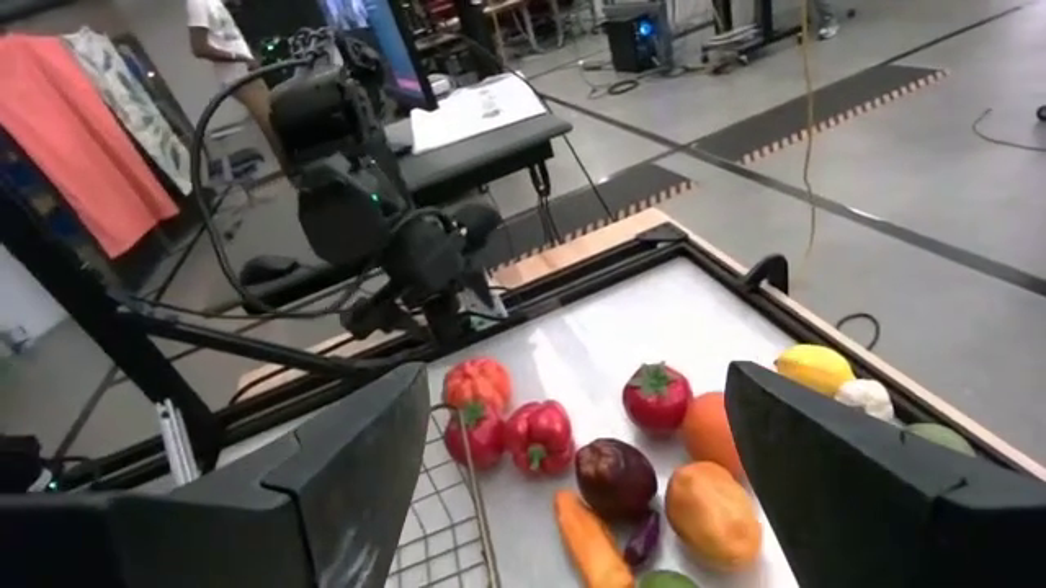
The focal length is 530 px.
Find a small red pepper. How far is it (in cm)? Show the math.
Location: (540, 438)
Edges: (540, 402), (540, 474)
Size in the image = 474 - 402 = 72 px
Real size: about 7.3 cm
Distance = focal length * real size / size in the image = 530 * 7.3 / 72 = 53.7 cm
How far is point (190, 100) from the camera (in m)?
5.12
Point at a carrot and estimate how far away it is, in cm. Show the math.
Location: (597, 557)
Edges: (570, 551), (608, 532)
Size in the image = sqrt((608 - 570)^2 + (551 - 532)^2) = 42 px
Real size: about 3.6 cm
Distance = focal length * real size / size in the image = 530 * 3.6 / 42 = 45.4 cm
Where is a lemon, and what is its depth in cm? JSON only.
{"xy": [811, 365], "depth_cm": 52.1}
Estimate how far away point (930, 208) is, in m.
2.35
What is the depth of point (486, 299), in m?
0.79
